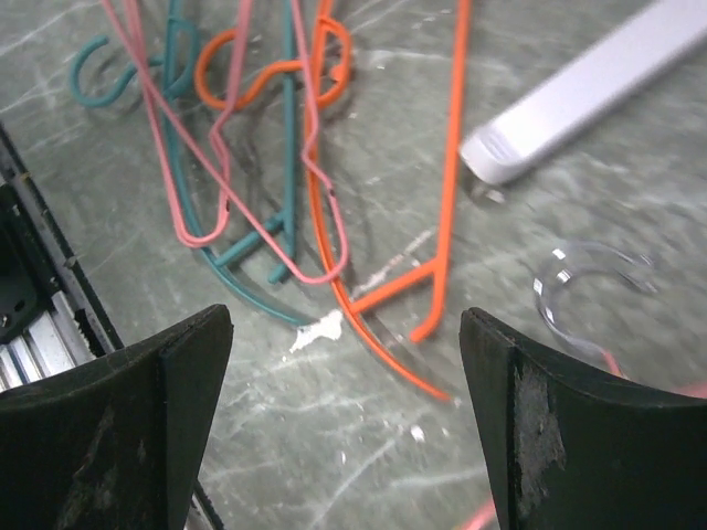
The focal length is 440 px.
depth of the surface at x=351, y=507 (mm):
248
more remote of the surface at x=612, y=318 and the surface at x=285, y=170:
surface at x=285, y=170
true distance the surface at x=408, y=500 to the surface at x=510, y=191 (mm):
184
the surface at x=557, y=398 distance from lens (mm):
76
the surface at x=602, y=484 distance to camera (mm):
63
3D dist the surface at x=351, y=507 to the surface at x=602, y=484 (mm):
218
